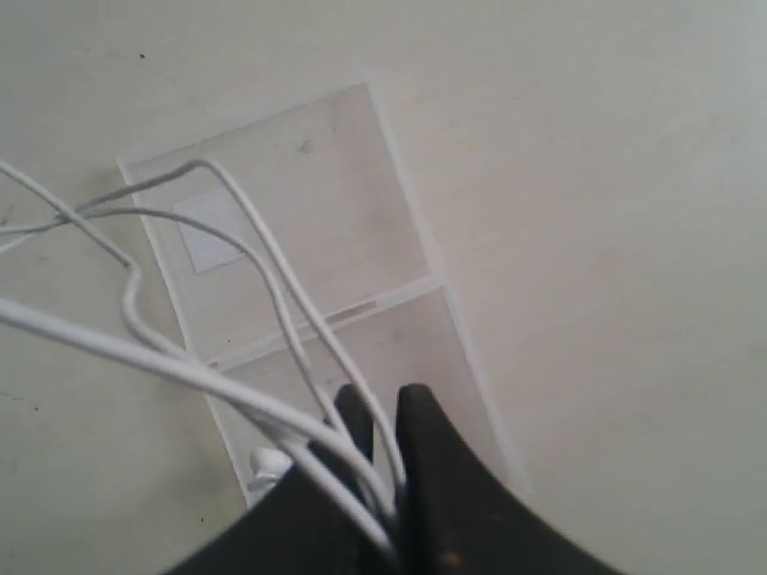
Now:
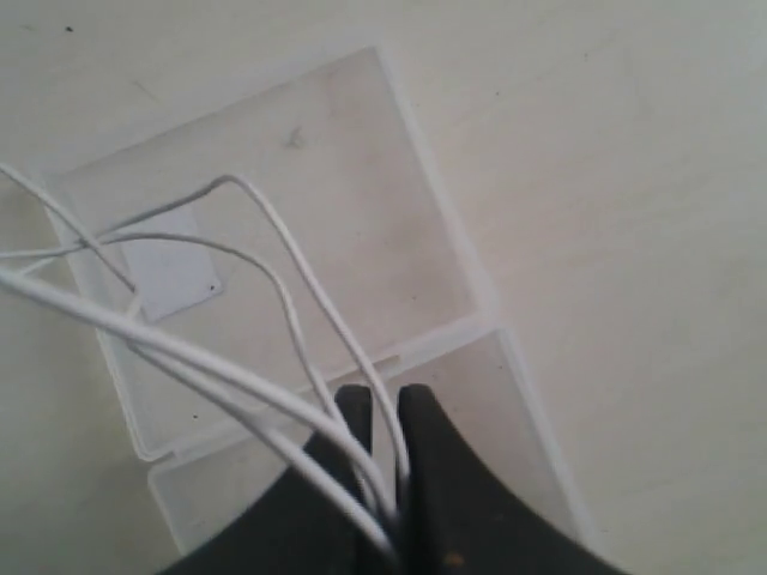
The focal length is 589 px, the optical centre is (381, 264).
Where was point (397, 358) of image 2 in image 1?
[373, 303]
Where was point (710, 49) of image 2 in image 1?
[597, 99]
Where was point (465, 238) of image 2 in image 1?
[424, 223]
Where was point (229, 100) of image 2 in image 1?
[260, 115]
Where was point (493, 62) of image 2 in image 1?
[448, 100]
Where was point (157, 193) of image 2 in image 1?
[205, 180]
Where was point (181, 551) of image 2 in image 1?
[216, 433]
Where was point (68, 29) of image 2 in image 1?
[142, 56]
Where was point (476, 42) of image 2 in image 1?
[437, 85]
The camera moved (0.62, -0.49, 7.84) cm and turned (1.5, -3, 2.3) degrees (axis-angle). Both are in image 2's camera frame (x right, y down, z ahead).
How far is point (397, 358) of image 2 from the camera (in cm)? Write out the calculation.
Same point in image 1: (373, 303)
Lens distortion: small
Without the rotation = (373, 303) rotated by (-1.5, 3, -2.3) degrees = (406, 318)
Parallax in y = 318 - 358 = -40 px
Pixels from centre = 318 - 264 = 54 px
Depth = (focal length * move down - pixels from centre * move ahead) / parallax = (589 * (-0.49) - 54 * 7.84) / (-40) = (-288.61 - 423.36) / (-40) = -711.97 / (-40) = 17.8 cm
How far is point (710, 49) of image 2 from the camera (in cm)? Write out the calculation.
Same point in image 1: (597, 99)
Lens distortion: small
Without the rotation = (597, 99) rotated by (-1.5, 3, -2.3) degrees = (624, 103)
Parallax in x = 624 - 710 = -86 px
Pixels from centre = 624 - 381 = 243 px
Depth = (focal length * move right - pixels from centre * move ahead) / parallax = (589 * 0.62 - 243 * 7.84) / (-86) = (365.18 - 1905.12) / (-86) = -1539.94 / (-86) = 17.9 cm
